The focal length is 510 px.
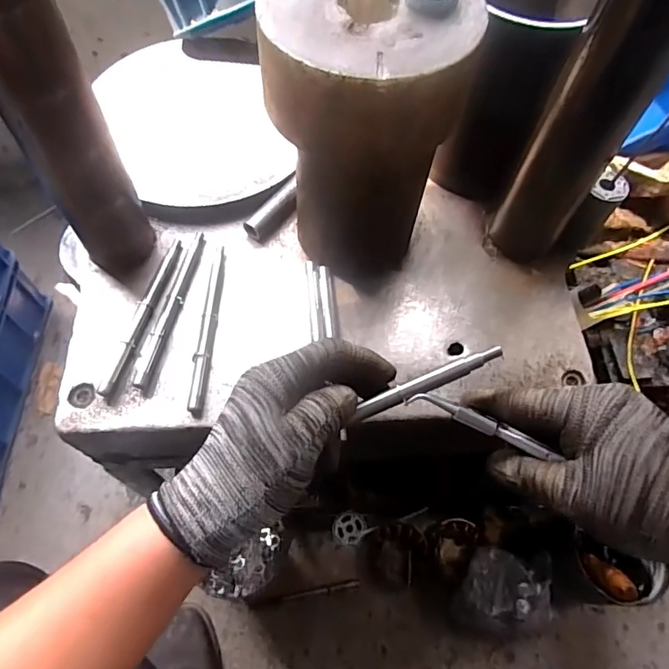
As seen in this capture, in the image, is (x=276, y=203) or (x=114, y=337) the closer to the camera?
(x=114, y=337)

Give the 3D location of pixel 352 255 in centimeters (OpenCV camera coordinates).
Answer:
(1.6, -7.1, 45.2)

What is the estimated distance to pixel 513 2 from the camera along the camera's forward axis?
1.590 ft

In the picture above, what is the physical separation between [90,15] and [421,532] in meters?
0.992

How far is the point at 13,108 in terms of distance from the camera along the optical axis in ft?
1.050

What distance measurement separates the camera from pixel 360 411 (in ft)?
1.070

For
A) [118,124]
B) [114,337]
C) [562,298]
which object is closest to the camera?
[114,337]

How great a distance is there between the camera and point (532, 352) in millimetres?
460

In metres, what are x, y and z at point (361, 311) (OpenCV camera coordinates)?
(0.024, -0.021, 0.474)

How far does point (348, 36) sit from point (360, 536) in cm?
69.1

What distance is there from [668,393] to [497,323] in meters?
0.245

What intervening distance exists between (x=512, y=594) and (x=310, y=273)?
538mm

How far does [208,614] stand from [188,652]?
0.061 metres

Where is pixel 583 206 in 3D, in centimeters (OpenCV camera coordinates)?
(22.3, -11.5, 46.1)

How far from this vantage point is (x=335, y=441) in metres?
0.341

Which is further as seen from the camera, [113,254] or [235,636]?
[235,636]

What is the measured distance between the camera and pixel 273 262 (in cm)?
49.0

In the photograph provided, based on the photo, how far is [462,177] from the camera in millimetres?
530

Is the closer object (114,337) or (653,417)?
(653,417)

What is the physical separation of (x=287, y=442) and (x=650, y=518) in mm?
187

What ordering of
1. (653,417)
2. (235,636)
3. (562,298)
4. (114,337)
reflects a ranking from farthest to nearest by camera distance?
(235,636)
(562,298)
(114,337)
(653,417)

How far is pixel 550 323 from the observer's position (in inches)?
18.67

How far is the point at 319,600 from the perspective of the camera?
2.463 feet
